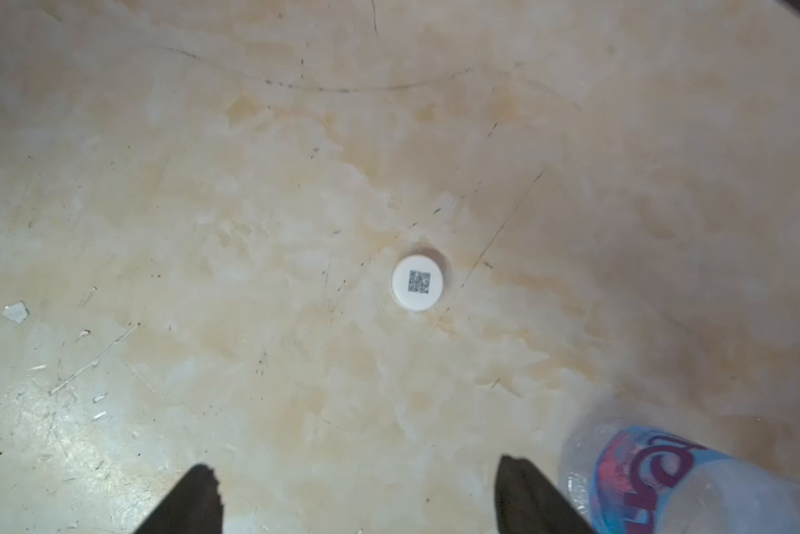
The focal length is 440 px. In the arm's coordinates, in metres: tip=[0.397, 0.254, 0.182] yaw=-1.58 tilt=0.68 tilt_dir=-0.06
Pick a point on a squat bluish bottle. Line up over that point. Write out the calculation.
Squat bluish bottle: pixel (695, 523)
Going straight down, the gripper lands at: (349, 397)
Gap right in the image: about 0.123 m
Gap up in the image: about -0.030 m
Image right, in the arm's axes = (cos(yaw), sin(yaw)) = (cos(-1.58), sin(-1.58)) = (-0.009, -1.000)
Image up, in the arm's axes = (-sin(yaw), cos(yaw)) = (1.000, -0.009)
Move = gap right * image right + gap up * image up = 0.123 * (-0.009, -1.000) + (-0.030) * (1.000, -0.009) = (-0.031, -0.123) m
New position = tip + move = (0.397, 0.254) + (-0.031, -0.123) = (0.366, 0.131) m
Distance to move = sqrt((-0.031)^2 + (-0.123)^2) = 0.127 m
Lined up before the move (within 0.02 m)? 0.127 >= 0.02, so no
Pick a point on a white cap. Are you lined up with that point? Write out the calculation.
White cap: pixel (418, 282)
Going straight down, the gripper lands at: (349, 397)
Gap right in the image: about 0.037 m
Gap up in the image: about 0.059 m
Image right, in the arm's axes = (cos(yaw), sin(yaw)) = (cos(-1.58), sin(-1.58)) = (-0.009, -1.000)
Image up, in the arm's axes = (-sin(yaw), cos(yaw)) = (1.000, -0.009)
Move = gap right * image right + gap up * image up = 0.037 * (-0.009, -1.000) + 0.059 * (1.000, -0.009) = (0.059, -0.038) m
New position = tip + move = (0.397, 0.254) + (0.059, -0.038) = (0.456, 0.216) m
Distance to move = sqrt(0.059^2 + (-0.038)^2) = 0.070 m
Lined up (within 0.02 m)? 0.070 >= 0.02, so no
